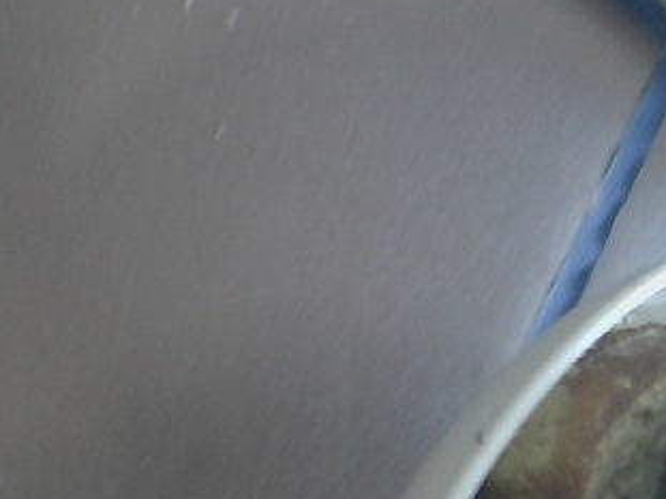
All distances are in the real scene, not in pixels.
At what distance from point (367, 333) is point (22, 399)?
3.16 inches

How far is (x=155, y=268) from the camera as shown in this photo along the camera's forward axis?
204 millimetres

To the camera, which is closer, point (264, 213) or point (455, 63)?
point (264, 213)

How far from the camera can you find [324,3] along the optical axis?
21.8 cm

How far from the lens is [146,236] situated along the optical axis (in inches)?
7.97

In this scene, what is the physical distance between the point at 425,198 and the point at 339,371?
1.75 inches

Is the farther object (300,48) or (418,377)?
(418,377)

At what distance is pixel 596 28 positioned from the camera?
0.255 metres

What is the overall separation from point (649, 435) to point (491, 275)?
0.090 metres

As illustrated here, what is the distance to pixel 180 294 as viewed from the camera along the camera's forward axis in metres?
0.207

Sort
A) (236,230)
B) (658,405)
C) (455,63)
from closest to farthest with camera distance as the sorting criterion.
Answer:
(658,405)
(236,230)
(455,63)

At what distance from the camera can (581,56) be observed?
253 millimetres

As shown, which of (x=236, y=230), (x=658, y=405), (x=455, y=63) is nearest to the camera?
(x=658, y=405)

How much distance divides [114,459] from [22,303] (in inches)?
1.52

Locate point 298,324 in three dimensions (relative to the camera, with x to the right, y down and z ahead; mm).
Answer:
(-8, 17, 222)

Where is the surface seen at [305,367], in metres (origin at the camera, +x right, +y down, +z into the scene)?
(-0.006, 0.026, 0.223)

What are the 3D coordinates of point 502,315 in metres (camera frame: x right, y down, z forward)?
(0.041, 0.017, 0.250)

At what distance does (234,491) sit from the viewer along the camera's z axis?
0.216 meters

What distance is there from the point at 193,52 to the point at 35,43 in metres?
0.032

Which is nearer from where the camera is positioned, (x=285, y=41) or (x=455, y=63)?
(x=285, y=41)

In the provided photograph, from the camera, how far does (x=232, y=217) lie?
21.2cm

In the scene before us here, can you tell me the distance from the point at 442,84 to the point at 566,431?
0.100 meters

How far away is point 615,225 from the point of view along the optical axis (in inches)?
10.42
